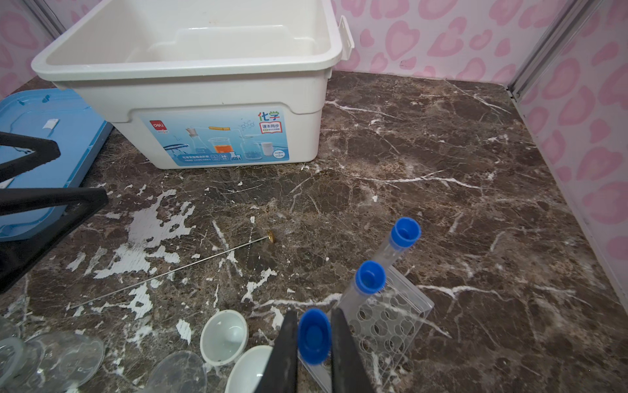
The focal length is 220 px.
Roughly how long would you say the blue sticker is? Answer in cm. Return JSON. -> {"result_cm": 18.1}
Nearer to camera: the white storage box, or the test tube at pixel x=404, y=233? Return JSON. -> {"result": "test tube"}
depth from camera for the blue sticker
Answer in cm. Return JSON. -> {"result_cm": 30.9}
